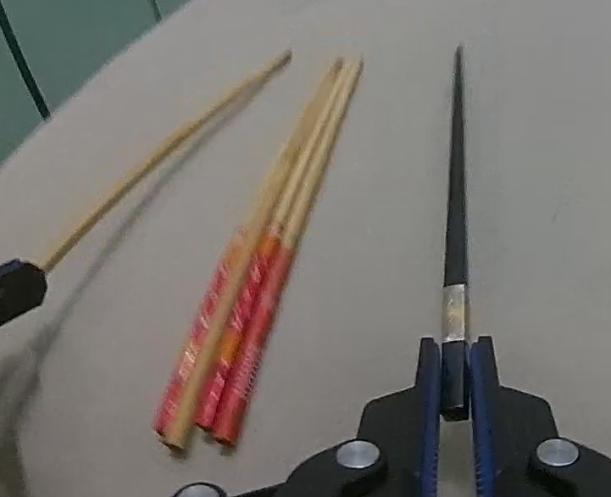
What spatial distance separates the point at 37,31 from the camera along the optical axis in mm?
1262

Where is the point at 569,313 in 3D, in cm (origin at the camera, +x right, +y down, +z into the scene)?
(8.0, 2.1, 14.6)

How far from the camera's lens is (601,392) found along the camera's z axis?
0.124 meters

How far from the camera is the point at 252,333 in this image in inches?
6.93

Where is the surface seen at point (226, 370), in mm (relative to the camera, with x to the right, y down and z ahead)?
(-27, 39, 168)

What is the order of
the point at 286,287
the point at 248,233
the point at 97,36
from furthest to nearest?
the point at 97,36
the point at 248,233
the point at 286,287

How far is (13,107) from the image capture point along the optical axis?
1312 millimetres

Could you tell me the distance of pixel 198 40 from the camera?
0.436 m

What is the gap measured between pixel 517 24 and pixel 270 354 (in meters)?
0.262

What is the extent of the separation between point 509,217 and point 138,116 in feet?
0.887

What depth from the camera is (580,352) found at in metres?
0.135

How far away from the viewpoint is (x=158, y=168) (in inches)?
11.25

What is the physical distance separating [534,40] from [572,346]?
0.215 m

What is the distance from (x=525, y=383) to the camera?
13.5cm

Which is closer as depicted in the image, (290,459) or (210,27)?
(290,459)

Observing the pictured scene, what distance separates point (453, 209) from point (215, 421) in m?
0.109

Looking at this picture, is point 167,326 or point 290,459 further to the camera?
point 167,326

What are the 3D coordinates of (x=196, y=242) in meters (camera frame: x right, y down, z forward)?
(-0.049, -0.002, 0.228)

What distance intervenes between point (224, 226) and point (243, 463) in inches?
4.36

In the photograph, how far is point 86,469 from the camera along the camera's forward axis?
16.3 centimetres

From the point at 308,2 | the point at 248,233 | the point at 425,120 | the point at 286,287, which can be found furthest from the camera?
the point at 308,2

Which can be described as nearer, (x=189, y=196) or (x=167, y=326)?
(x=167, y=326)

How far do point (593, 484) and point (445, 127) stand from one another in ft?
0.642
